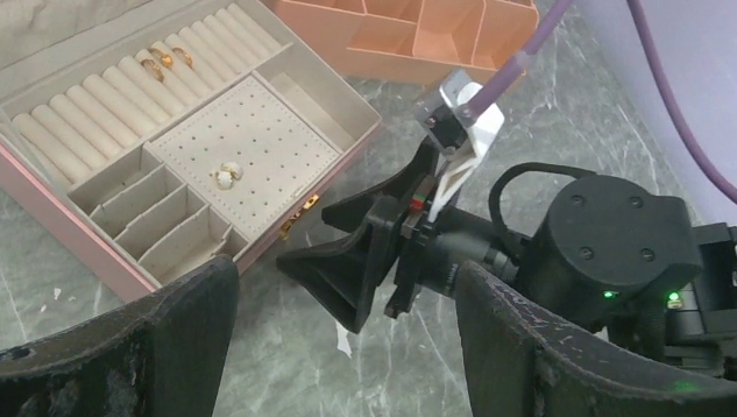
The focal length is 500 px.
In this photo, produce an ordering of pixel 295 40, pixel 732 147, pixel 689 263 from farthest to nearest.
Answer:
pixel 732 147
pixel 295 40
pixel 689 263

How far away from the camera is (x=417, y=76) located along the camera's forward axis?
569 millimetres

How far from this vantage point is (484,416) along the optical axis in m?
0.111

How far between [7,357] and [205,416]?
55 millimetres

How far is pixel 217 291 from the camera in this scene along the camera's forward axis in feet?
0.417

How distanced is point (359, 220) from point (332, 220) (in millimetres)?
25

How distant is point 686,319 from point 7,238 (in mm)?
427

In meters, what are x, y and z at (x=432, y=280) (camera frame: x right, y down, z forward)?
(0.040, 0.045, 0.315)

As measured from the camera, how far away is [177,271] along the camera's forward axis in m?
0.327

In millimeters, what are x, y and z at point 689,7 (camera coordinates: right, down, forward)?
(477, -298, 738)

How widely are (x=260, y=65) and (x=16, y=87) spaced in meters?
0.166

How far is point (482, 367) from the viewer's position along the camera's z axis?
113 millimetres

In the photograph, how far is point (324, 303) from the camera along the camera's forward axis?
346mm

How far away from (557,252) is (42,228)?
1.119 ft

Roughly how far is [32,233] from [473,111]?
0.311 metres

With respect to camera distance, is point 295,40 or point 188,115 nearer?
point 188,115

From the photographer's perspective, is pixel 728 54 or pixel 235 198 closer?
pixel 235 198

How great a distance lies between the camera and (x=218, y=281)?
0.127 meters

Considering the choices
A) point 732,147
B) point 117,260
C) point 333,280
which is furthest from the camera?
point 732,147

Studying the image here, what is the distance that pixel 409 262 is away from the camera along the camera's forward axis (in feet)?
0.995

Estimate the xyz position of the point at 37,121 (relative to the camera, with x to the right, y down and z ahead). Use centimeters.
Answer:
(-21.0, -5.5, 31.6)

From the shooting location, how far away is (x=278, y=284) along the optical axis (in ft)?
1.348

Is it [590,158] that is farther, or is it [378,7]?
[590,158]
